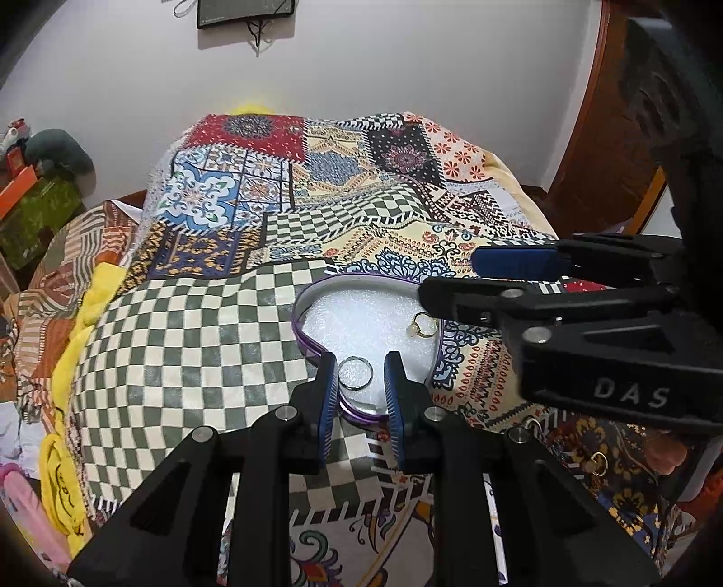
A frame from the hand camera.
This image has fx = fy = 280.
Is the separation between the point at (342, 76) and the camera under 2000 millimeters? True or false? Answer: True
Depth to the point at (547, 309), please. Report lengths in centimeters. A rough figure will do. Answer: Approximately 7 centimeters
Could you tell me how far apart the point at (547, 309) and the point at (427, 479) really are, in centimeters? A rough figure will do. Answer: Approximately 12 centimeters
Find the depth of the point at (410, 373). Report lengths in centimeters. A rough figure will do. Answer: Approximately 16 centimeters
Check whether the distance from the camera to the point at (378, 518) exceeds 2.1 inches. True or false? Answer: True
